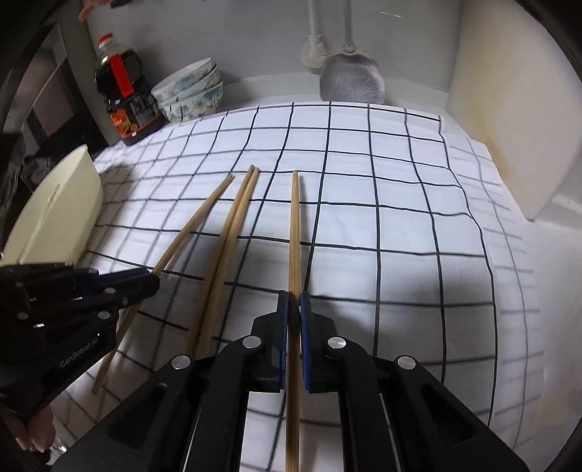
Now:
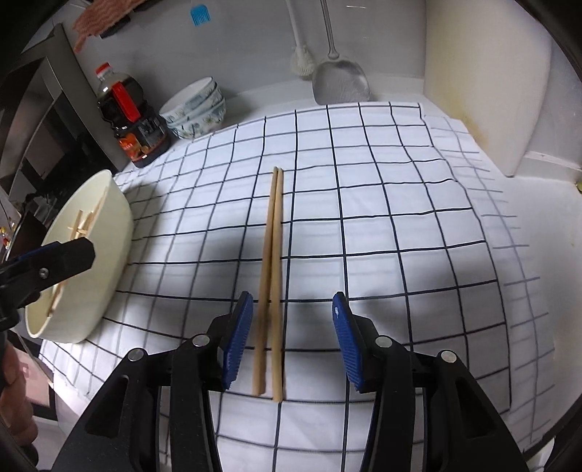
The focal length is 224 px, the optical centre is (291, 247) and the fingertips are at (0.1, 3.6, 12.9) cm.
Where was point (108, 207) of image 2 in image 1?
[73, 187]
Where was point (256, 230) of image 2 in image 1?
[208, 241]
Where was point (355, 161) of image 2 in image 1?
[349, 171]
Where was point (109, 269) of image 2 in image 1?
[62, 254]
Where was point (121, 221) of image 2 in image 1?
[85, 204]
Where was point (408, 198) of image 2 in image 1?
[406, 230]
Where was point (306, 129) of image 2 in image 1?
[300, 126]
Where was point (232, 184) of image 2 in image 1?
[201, 179]
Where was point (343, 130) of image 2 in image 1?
[344, 133]
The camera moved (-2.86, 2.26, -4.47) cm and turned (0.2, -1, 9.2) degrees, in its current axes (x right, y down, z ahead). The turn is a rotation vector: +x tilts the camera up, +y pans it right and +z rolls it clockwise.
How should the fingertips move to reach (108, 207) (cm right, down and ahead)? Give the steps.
Match in image 1: (73, 187)
Lens distortion: too large to triangulate
Depth by eye ~ 19.3 cm
Right of the camera ~ -21.5 cm
Down from the camera ~ -4.7 cm
Offset = (right, down, depth) - fingertips = (-21.5, -4.7, 19.3) - (0.1, 3.6, 12.9) = (-21.6, -8.3, 6.4) cm
Would closing now pinch that exact spot? no
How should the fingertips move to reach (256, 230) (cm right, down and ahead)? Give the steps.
Match in image 1: (208, 241)
Lens distortion: too large to triangulate
Depth by eye ~ 21.5 cm
Right of the camera = (x - centre x) * depth / focal length = (256 - 291) * 21.5 / 224 = -3.4 cm
Down from the camera = (y - centre y) * depth / focal length = (230 - 247) * 21.5 / 224 = -1.6 cm
Offset = (right, down, depth) - fingertips = (-3.4, -1.6, 21.5) - (0.1, 3.6, 12.9) = (-3.5, -5.2, 8.6) cm
Would closing now pinch that exact spot? no
